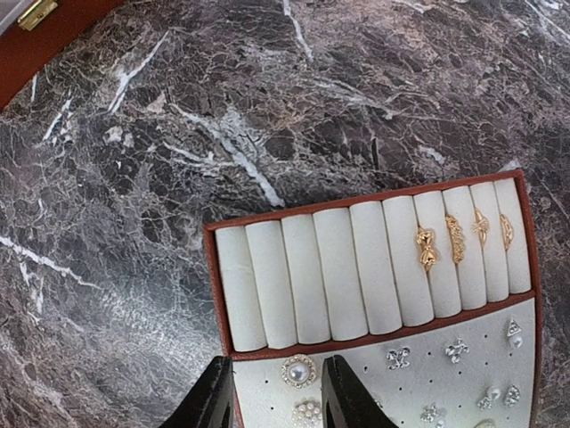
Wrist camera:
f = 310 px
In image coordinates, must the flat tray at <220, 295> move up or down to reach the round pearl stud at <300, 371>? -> down
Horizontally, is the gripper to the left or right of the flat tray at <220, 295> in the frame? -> right
